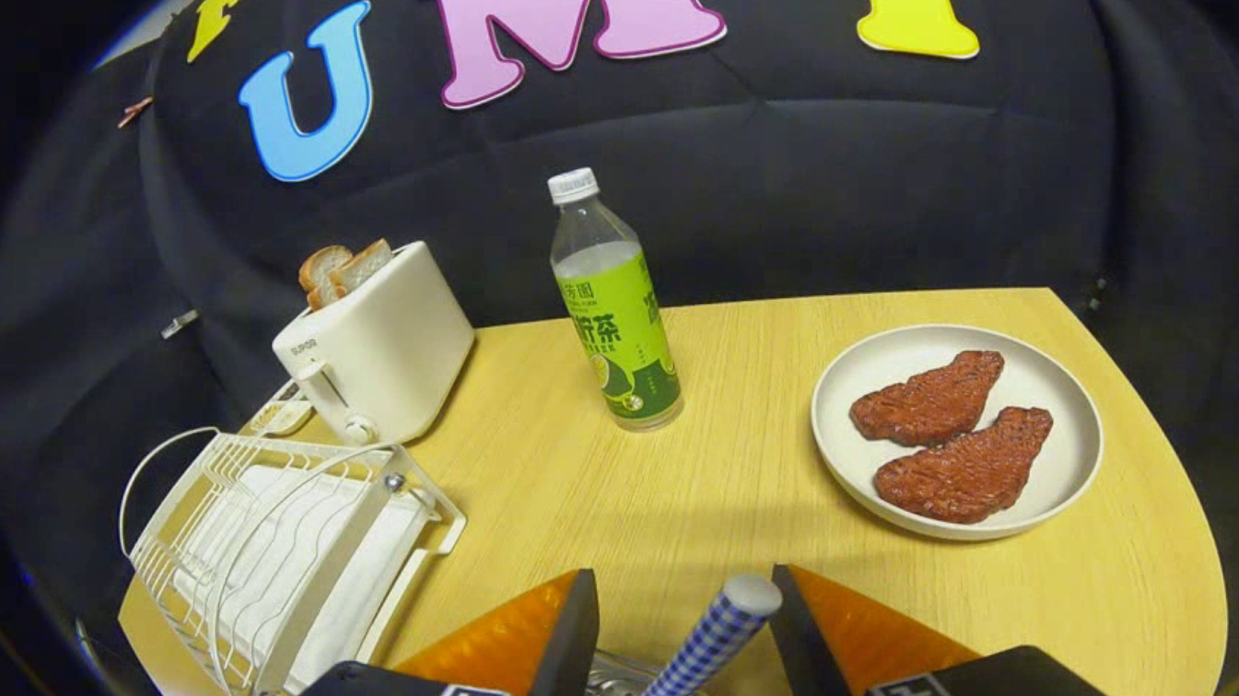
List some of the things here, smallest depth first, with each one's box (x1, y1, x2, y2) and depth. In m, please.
- white plate: [812, 325, 1103, 541], 0.225 m
- brown steak: [873, 406, 1053, 523], 0.233 m
- green tea bottle: [549, 168, 682, 430], 0.281 m
- brown steak: [850, 349, 1005, 446], 0.288 m
- white toaster: [272, 241, 474, 446], 0.358 m
- bread slice: [297, 244, 353, 310], 0.362 m

